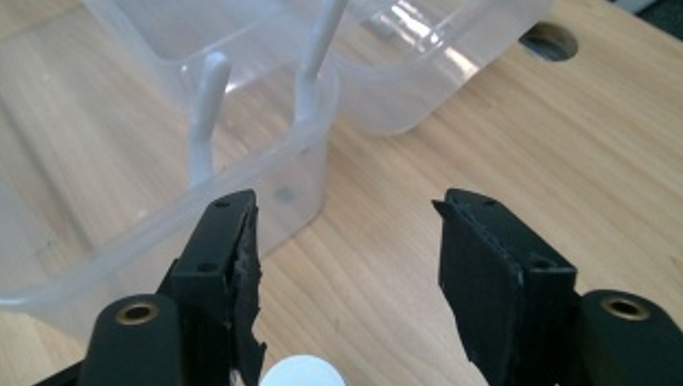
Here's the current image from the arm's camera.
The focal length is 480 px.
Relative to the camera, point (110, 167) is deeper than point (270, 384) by 119 millimeters.
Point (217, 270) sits 73 millimeters from the camera.
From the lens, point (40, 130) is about 339 millimeters away.
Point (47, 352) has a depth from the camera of 257 millimeters.
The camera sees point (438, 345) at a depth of 272 millimeters.
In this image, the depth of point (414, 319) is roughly 279 millimeters.
